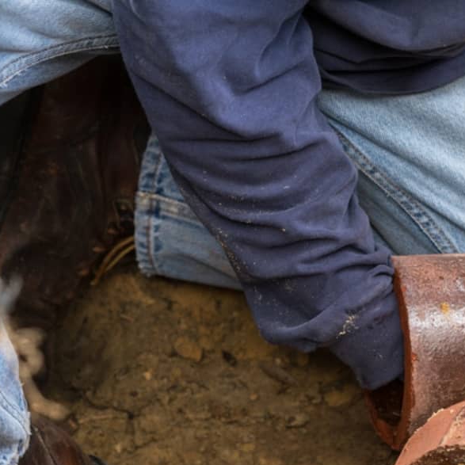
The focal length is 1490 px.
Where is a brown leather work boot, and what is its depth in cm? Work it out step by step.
Location: (56, 186)
Edge pixels: (14, 321), (103, 56)
Size in the image = √((103 − 14)² + (321 − 56)²) = 280 px
True size ≈ 27.5 cm
Depth = focal length × true size ÷ size in the image = 1490 × 27.5 ÷ 280 = 146.3 cm
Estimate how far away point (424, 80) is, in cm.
130.9
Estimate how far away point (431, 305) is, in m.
1.17
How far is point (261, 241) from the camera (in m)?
1.21
